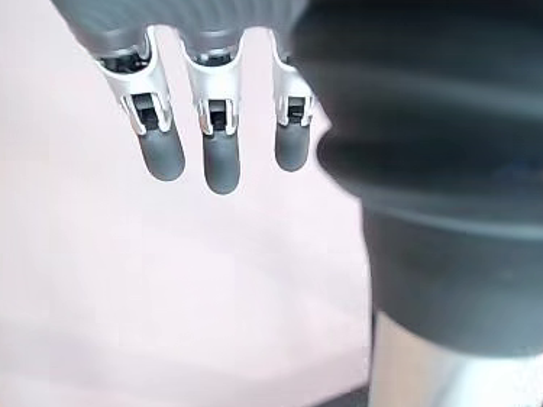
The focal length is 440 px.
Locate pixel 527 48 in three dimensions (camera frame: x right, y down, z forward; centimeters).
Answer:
(2.6, -1.5, 4.7)

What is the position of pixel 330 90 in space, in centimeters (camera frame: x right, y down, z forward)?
(0.8, -1.5, 6.0)

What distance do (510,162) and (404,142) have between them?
0.012m

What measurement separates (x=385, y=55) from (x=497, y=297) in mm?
34

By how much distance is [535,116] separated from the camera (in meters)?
0.050

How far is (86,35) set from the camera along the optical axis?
0.246 feet

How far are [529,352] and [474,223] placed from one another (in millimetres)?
21

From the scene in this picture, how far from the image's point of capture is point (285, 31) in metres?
0.068

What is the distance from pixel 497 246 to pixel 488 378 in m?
0.021

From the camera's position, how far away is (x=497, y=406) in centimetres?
6.5

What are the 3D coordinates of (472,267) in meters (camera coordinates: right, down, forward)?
(0.027, 0.009, 0.058)

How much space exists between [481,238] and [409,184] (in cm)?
1.1

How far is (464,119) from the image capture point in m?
0.052

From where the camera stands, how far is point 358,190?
0.205 ft

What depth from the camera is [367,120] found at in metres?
0.059

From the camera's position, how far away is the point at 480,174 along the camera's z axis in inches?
2.13

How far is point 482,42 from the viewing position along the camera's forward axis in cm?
4.8
